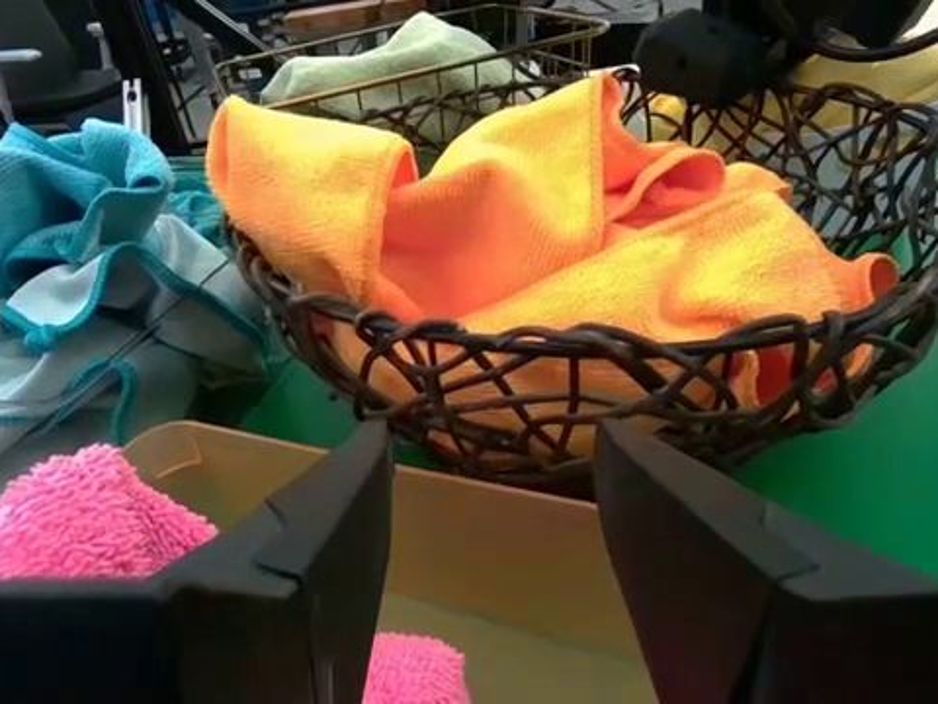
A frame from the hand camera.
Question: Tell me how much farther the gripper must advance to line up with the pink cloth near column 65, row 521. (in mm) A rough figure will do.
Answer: 10 millimetres.

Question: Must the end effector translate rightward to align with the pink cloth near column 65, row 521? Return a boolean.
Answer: False

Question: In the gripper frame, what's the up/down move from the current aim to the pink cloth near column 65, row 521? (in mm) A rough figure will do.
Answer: Down 20 millimetres.

